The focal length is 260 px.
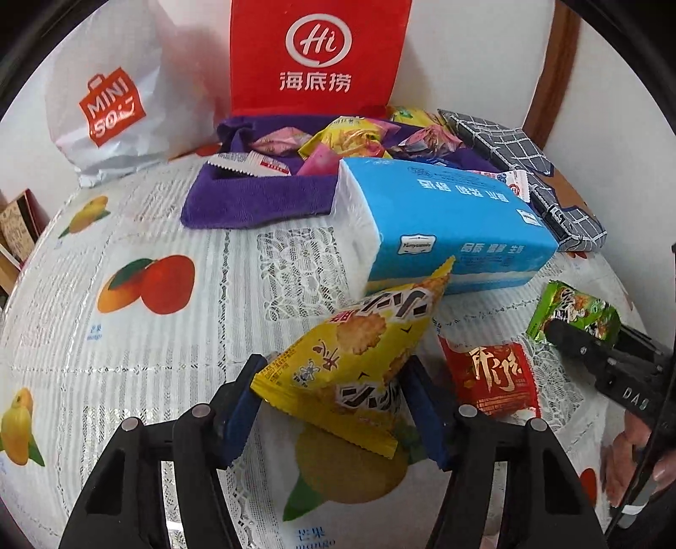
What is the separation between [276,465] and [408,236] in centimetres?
11.8

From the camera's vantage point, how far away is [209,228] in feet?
0.598

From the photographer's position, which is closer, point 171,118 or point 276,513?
point 276,513

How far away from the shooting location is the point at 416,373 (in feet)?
0.309

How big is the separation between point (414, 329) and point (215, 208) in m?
0.160

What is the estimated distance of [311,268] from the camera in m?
0.168

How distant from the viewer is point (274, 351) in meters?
0.130

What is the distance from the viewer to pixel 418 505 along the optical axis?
82mm

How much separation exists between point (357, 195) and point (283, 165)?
0.091 meters

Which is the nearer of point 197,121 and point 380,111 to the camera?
point 197,121

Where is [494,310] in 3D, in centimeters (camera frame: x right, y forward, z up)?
(11.7, 16.3, -1.2)

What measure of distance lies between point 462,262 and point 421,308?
6.4 cm

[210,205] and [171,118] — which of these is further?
[171,118]

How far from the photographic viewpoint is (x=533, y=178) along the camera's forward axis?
1.064 feet

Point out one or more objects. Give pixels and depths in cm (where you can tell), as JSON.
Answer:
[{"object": "white plastic bag", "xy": [110, 106]}, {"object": "red snack packet", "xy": [490, 376], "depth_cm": 10.7}, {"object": "red paper bag", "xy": [317, 55]}, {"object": "purple cloth", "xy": [254, 199], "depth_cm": 17.0}, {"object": "blue tissue pack", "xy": [444, 228], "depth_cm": 11.8}, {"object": "green packet", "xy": [575, 313]}]

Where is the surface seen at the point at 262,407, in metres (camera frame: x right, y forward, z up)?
(-0.033, 0.110, -0.053)

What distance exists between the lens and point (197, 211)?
0.563 feet

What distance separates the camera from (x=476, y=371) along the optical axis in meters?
0.110
